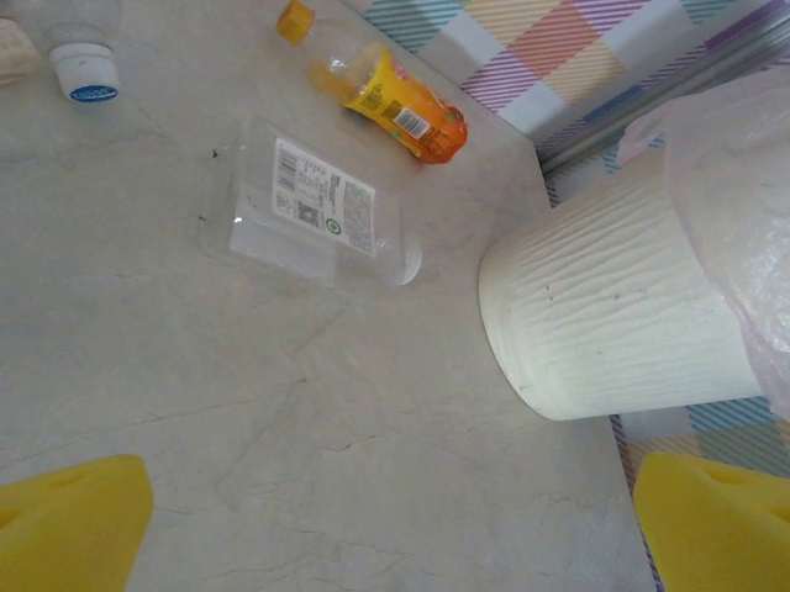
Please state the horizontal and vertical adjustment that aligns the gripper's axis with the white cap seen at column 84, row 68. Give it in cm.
16.5cm to the left; 7.0cm up.
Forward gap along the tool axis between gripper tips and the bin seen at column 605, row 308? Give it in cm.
Approx. 29.1cm.
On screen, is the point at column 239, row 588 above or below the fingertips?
Below.
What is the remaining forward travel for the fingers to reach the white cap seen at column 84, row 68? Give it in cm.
Approx. 22.1cm.
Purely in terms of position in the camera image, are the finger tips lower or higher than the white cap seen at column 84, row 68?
Lower.
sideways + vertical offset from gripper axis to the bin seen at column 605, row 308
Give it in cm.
18.2cm to the right; 11.4cm down.
